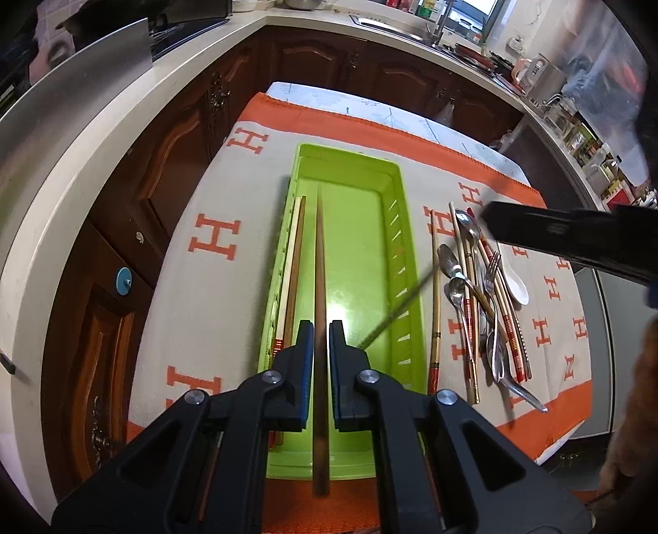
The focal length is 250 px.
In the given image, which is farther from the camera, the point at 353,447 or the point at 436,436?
the point at 353,447

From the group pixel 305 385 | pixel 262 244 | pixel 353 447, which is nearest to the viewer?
pixel 305 385

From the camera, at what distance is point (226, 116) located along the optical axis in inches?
20.76

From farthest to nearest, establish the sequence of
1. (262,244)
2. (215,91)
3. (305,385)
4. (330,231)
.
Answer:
(215,91) → (330,231) → (262,244) → (305,385)

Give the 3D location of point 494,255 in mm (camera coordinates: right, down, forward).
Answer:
(238, -4, 293)

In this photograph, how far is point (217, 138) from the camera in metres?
0.52

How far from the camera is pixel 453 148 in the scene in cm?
43.1

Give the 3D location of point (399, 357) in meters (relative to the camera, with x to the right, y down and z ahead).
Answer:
(0.064, 0.083, 0.193)

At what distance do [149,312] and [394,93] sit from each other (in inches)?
39.34

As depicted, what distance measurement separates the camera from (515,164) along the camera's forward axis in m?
0.51

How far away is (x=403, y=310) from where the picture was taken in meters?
0.21

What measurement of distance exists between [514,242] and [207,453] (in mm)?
143

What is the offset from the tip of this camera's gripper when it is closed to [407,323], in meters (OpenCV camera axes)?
(0.070, 0.019, 0.065)

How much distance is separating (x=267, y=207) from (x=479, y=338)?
0.897 ft

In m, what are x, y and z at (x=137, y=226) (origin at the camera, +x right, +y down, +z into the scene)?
(-0.252, -0.044, 0.276)

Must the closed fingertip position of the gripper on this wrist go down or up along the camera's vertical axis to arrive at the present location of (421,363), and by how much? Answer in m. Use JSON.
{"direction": "down", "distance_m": 0.044}

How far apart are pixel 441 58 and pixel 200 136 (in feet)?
2.73

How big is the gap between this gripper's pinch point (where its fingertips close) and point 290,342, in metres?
0.08

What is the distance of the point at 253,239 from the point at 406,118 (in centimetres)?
41.4

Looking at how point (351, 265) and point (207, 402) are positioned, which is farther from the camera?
point (351, 265)

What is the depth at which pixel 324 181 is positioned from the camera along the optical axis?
11.41 inches

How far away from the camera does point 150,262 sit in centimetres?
32.2

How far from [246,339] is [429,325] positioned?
17.4 centimetres

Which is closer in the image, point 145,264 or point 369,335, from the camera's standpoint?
point 369,335

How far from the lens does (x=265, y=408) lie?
6.5cm

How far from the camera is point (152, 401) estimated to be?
14.4cm

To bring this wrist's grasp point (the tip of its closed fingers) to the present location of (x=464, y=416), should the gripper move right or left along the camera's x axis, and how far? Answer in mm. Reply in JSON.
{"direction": "right", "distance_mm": 40}
